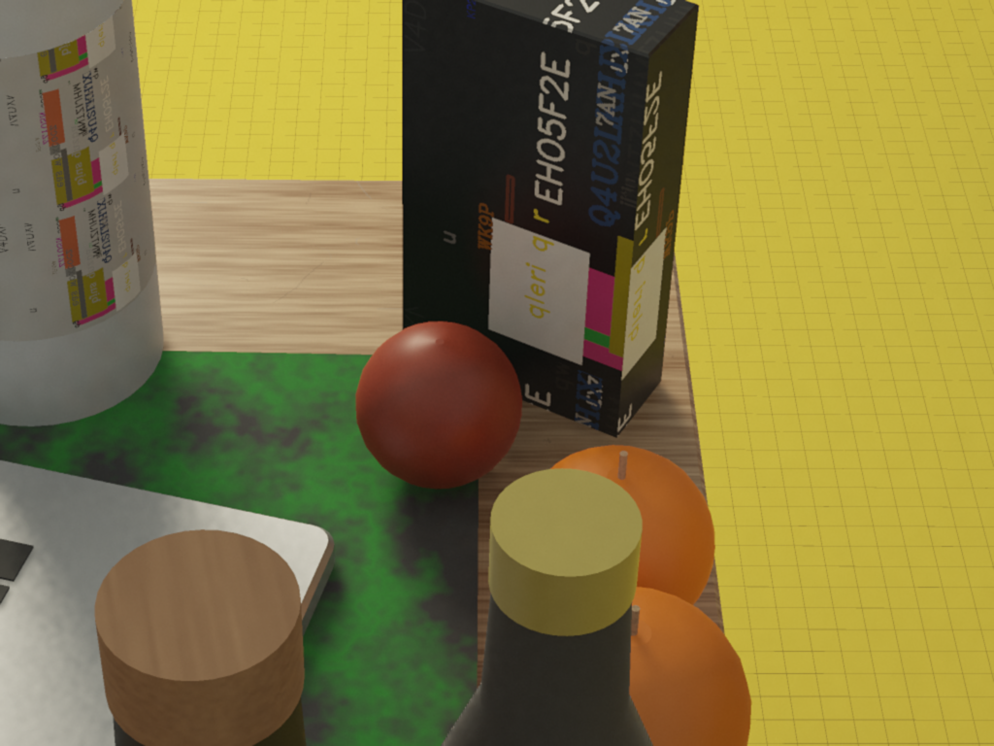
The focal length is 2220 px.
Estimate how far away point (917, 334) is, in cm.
205.8
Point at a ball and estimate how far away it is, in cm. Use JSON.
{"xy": [439, 405], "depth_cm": 73.4}
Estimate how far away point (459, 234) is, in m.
0.78
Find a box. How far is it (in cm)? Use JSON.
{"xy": [547, 186], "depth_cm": 74.4}
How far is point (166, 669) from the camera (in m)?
0.32
